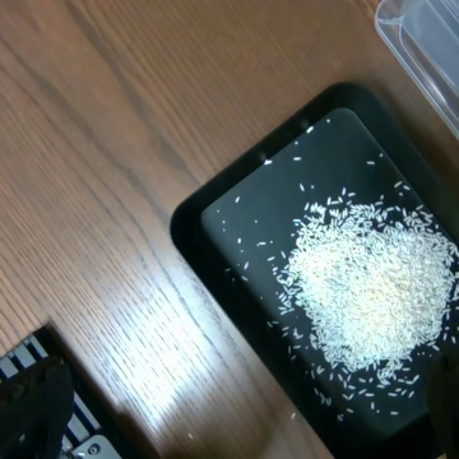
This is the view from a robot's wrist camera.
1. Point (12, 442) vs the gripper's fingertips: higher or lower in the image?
lower
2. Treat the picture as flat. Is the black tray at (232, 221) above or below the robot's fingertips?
above
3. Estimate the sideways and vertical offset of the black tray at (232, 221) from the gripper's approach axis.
left: 1.0 cm and down: 7.8 cm
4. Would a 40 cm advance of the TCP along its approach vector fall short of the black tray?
no
